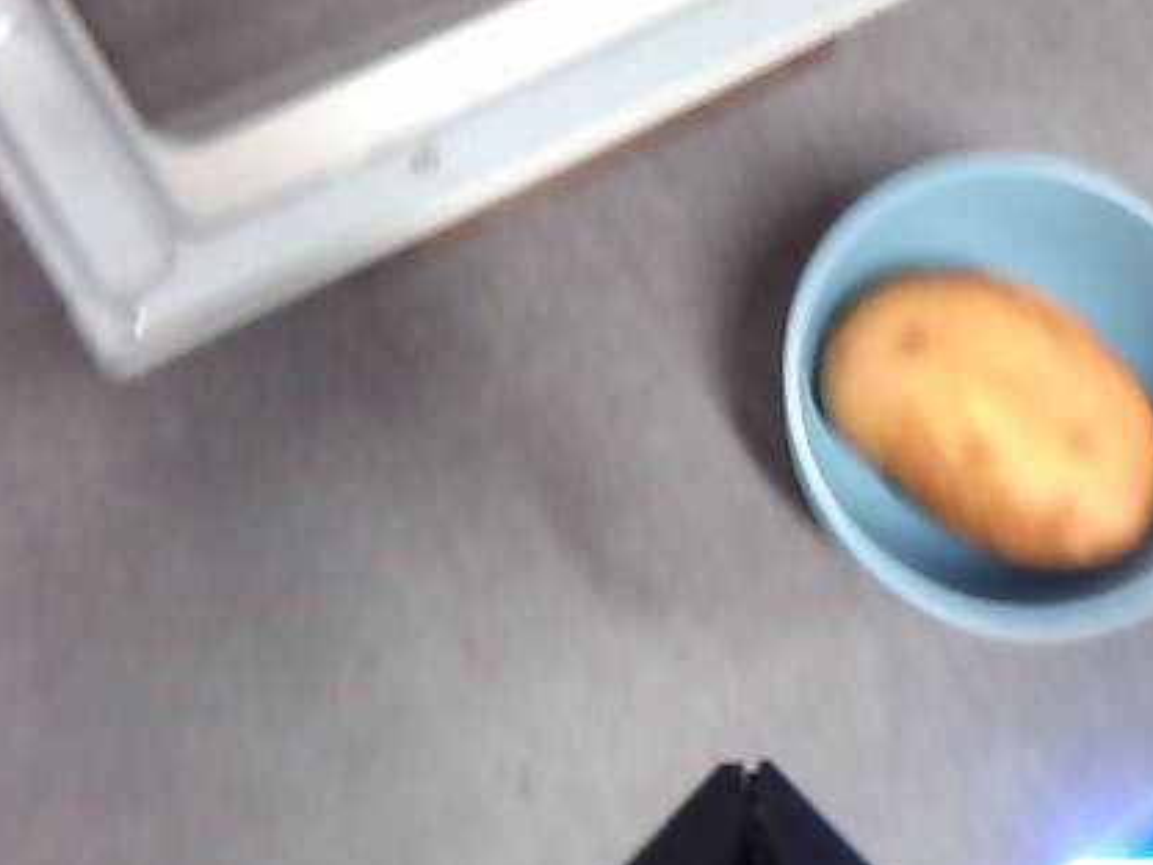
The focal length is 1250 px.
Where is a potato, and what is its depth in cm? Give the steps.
Location: (980, 396)
Opposite edges: (860, 298), (1145, 531)
Apparent span = √((1145 − 860)² + (531 − 298)²) = 368 px
Actual span ≈ 9.2 cm
Depth = focal length × actual span / apparent span = 1250 × 9.2 / 368 = 31.2 cm
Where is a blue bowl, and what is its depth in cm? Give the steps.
Location: (1046, 225)
Opposite edges: (1020, 156), (1020, 639)
Apparent span = 639 − 156 = 483 px
Actual span ≈ 12.2 cm
Depth = focal length × actual span / apparent span = 1250 × 12.2 / 483 = 31.6 cm
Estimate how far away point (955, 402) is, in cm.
30.2
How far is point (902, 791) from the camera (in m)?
0.34
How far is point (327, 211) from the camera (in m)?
0.29
